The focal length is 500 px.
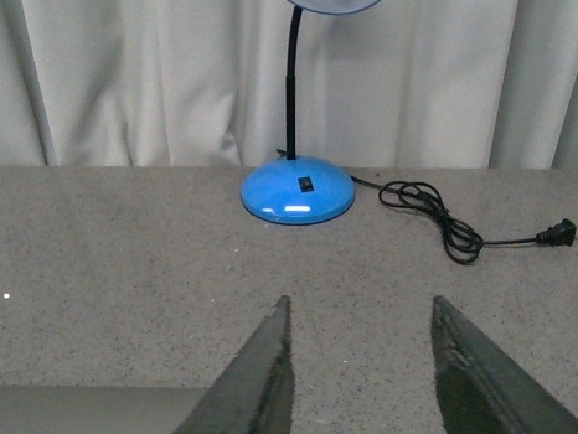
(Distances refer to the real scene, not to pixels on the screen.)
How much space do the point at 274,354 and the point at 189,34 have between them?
1.834 ft

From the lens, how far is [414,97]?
2.097 feet

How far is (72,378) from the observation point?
15.69 inches

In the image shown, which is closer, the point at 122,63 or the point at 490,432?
the point at 490,432

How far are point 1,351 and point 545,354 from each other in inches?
17.74

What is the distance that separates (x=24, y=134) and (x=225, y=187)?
0.290 m

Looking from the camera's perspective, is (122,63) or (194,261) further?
(122,63)

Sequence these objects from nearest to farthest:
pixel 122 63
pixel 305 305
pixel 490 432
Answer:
pixel 490 432 → pixel 305 305 → pixel 122 63

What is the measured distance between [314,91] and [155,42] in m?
0.203

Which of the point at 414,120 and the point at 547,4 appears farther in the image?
the point at 414,120

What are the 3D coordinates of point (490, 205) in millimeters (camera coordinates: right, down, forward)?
(246, -15, 592)

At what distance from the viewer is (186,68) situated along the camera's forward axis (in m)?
0.598

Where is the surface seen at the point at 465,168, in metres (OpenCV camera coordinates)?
(0.246, -0.068, 0.675)

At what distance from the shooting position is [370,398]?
37.0 centimetres

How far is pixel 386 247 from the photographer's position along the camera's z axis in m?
0.525

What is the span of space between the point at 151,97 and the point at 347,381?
1.488 feet

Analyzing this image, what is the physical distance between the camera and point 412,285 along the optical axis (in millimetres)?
473

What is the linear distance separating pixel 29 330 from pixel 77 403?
10.5 cm

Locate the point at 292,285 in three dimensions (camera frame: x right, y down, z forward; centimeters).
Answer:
(0.3, 6.6, 47.8)

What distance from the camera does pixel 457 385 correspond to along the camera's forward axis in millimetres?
85

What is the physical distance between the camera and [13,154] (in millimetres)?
692

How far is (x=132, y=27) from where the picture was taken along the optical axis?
62.2 centimetres

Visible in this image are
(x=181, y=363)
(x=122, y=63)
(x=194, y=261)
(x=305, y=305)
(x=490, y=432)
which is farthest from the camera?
(x=122, y=63)
